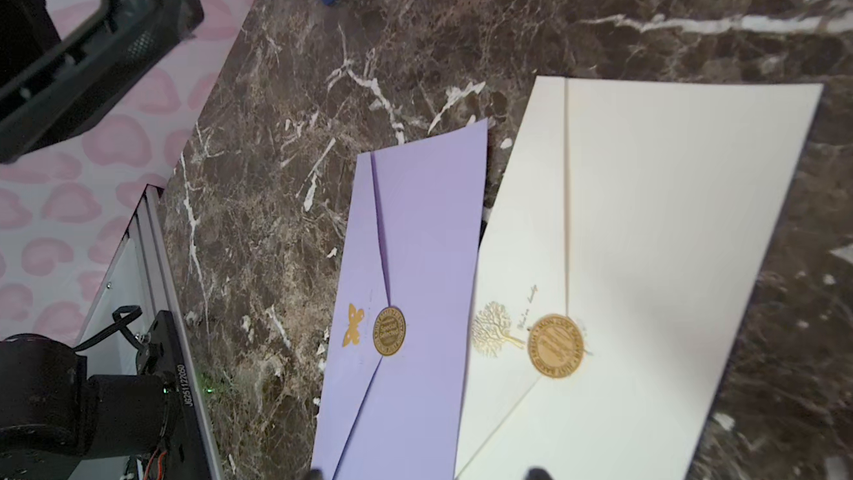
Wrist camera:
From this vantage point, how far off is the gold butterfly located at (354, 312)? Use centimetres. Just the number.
27.4
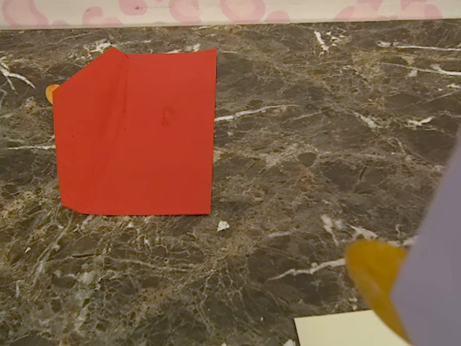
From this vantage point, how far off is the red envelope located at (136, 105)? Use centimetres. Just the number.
42.9
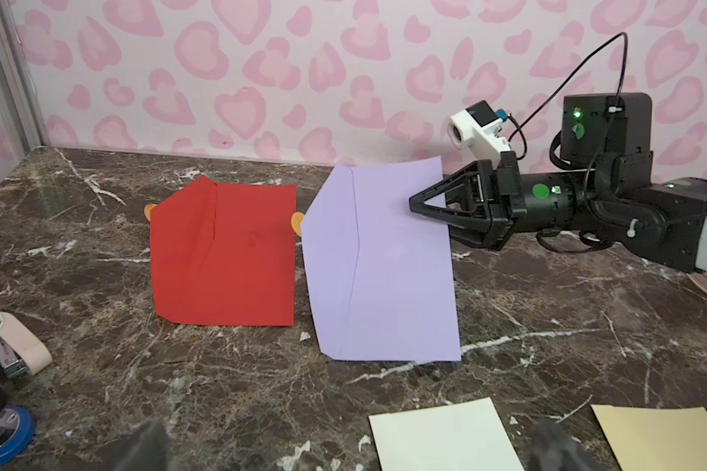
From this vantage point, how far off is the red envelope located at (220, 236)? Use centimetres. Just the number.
46.4
